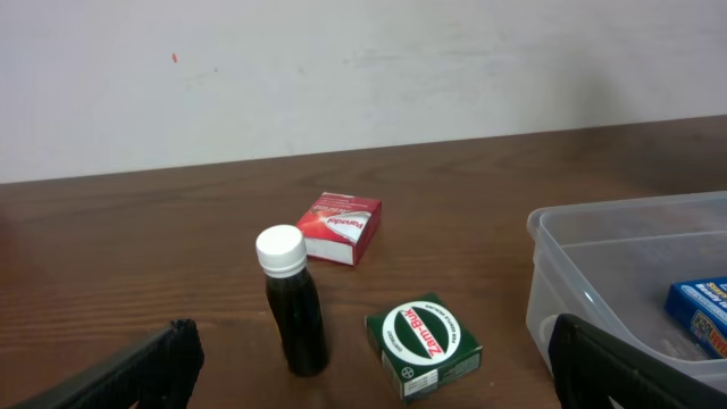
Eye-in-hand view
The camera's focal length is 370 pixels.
Query: Moving the red cardboard ActiFast carton at (339, 223) toward the blue pack: up or down, as seen in the picture?
Result: down
Query: From this view, does the dark green carton at (427, 350) appear wider than 0.1 meters?
Result: no
Query: To get to the blue pack in this view, which way must the red cardboard ActiFast carton at (339, 223) slide, left or right?
Result: right
Query: In the wrist camera image, does the blue pack need to be moved right or left to be at the dark green carton at (427, 350)?
Result: left
Query: Hey, can you tell me whether the red cardboard ActiFast carton at (339, 223) is closer to the camera or farther from it than the dark green carton at (427, 350)?
Result: farther
Query: Please state whether the dark green carton at (427, 350) is down or up from the red cardboard ActiFast carton at (339, 223) in the image frame.
Result: down
Query: Is the 0.06 meters finger gap wide enough to fit the red cardboard ActiFast carton at (339, 223)?
Result: no
